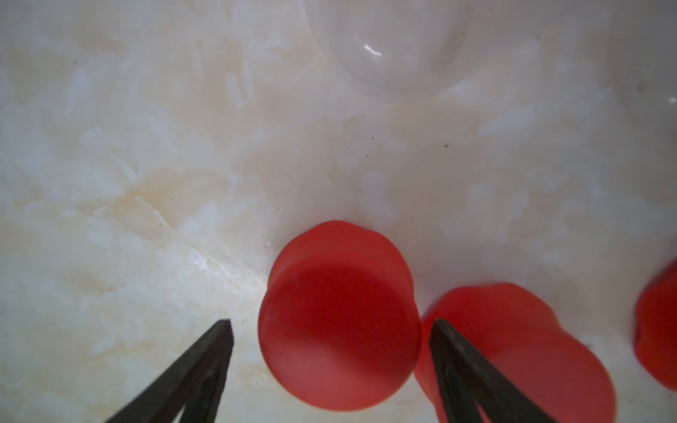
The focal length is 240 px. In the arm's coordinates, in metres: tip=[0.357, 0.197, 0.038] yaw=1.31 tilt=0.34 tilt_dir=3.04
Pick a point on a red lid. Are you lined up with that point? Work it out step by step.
Red lid: pixel (337, 293)
Where the gripper would land: (332, 337)
Error right in the picture ≈ 0.003 m
Error up in the picture ≈ 0.021 m
Picture right, in the arm's axes = (cos(yaw), sin(yaw)) = (cos(1.31), sin(1.31)) = (0.258, 0.966)
Picture up, in the arm's axes = (-sin(yaw), cos(yaw)) = (-0.966, 0.258)
Move = error right * picture right + error up * picture up = 0.003 * (0.258, 0.966) + 0.021 * (-0.966, 0.258) = (-0.020, 0.008) m
Target = tip + move = (0.357, 0.197) + (-0.020, 0.008) = (0.337, 0.205) m
Distance to move = sqrt((-0.020)^2 + 0.008^2) = 0.022 m
Lined up (within 0.02 m)? 0.022 >= 0.02, so no
